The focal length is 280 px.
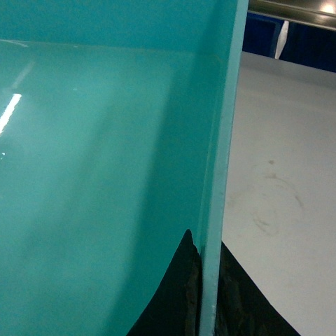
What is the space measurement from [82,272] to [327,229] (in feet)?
0.777

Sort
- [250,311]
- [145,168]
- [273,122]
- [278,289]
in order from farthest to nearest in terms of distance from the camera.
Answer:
1. [273,122]
2. [278,289]
3. [145,168]
4. [250,311]

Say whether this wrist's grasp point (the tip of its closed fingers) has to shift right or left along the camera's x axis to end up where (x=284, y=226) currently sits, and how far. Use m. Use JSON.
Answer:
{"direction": "right", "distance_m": 0.105}

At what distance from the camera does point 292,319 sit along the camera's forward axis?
9.32 inches

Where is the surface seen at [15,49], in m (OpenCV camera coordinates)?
(-0.127, -0.100, 0.239)

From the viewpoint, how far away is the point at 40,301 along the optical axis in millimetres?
167

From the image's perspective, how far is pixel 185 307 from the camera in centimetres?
6.5

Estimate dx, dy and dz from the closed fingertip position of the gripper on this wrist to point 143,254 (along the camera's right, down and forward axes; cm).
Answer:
(-2.6, 2.8, 7.0)

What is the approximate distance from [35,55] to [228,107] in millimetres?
205

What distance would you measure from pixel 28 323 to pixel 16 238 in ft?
0.172

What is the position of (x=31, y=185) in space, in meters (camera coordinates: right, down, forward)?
(-0.094, 0.012, 0.195)

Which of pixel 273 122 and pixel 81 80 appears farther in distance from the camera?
pixel 273 122

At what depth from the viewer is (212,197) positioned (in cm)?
8.5

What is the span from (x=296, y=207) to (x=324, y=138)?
108 millimetres

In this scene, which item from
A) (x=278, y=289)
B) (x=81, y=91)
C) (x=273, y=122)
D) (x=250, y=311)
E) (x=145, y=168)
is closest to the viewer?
(x=250, y=311)

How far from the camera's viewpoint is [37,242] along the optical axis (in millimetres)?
180

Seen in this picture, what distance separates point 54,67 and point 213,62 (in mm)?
126

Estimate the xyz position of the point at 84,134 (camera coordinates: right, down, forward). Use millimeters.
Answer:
(-60, -25, 205)

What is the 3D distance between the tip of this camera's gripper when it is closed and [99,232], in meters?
0.096

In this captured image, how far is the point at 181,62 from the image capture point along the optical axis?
8.28 inches

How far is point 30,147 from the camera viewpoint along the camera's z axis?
205 millimetres

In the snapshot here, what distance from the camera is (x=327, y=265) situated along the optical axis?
0.258 meters

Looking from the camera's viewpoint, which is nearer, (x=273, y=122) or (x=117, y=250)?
(x=117, y=250)

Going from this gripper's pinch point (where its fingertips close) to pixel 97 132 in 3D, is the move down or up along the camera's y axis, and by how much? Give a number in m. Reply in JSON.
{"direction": "up", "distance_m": 0.050}

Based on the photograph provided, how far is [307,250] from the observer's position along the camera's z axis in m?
0.265

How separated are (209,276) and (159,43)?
183 millimetres

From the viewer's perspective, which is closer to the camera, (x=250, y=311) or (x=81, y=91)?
(x=250, y=311)
